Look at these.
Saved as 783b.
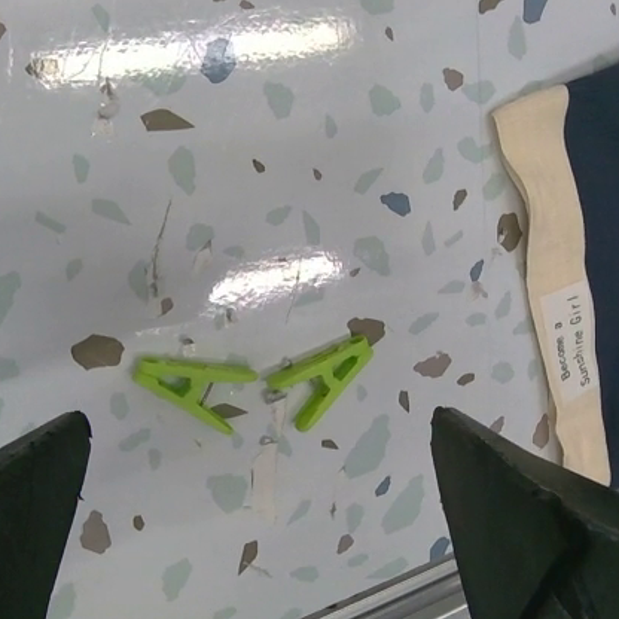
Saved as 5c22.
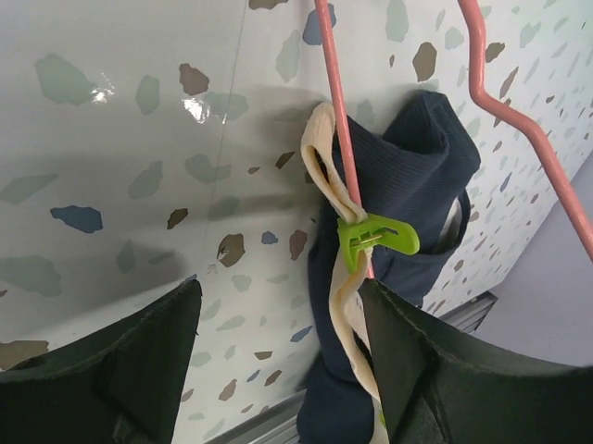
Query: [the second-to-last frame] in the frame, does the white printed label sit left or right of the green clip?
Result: Right.
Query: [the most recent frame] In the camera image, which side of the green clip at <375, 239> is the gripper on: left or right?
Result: Left.
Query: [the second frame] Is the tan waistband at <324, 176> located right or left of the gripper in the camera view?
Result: Right.
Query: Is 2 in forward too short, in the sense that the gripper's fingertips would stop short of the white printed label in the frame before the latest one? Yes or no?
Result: Yes.
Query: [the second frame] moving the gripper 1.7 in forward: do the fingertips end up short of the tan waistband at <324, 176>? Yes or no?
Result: No.
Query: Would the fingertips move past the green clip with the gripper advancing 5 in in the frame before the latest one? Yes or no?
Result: Yes.
